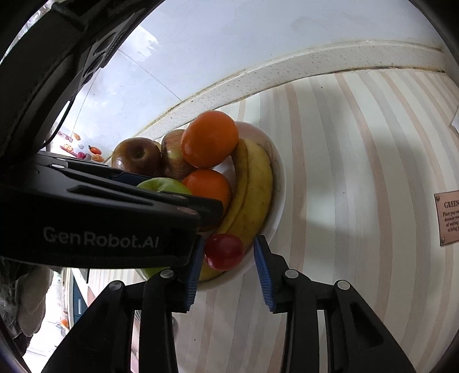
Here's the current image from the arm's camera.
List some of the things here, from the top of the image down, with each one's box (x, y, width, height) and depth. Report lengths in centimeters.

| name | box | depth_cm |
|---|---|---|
| orange fruit | [181, 111, 58, 57] | 15.2 |
| white plate | [137, 121, 149, 170] | 18.9 |
| brown red apple | [161, 129, 36, 51] | 20.1 |
| yellow banana | [199, 139, 74, 142] | 14.3 |

